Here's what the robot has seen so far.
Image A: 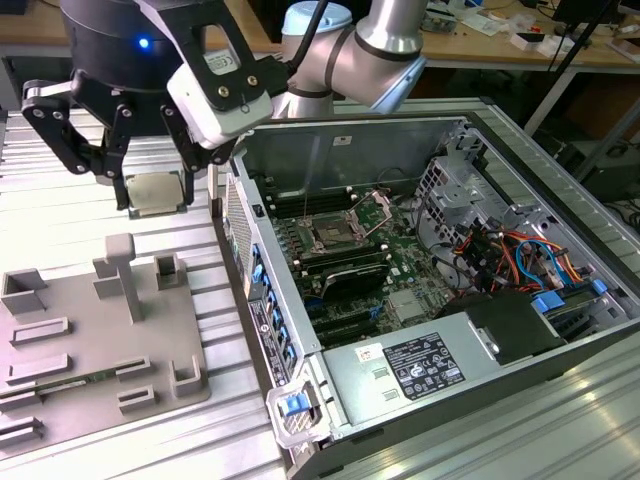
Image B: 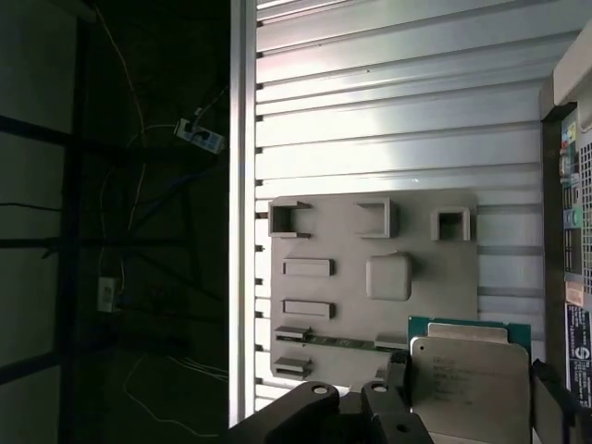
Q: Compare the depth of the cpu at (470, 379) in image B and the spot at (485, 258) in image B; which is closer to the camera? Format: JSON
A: {"value": "cpu at (470, 379) in image B"}
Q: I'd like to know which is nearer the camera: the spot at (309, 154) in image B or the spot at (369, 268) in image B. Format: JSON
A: {"value": "spot at (369, 268) in image B"}
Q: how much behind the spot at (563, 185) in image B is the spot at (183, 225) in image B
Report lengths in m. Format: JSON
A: {"value_m": 1.136}
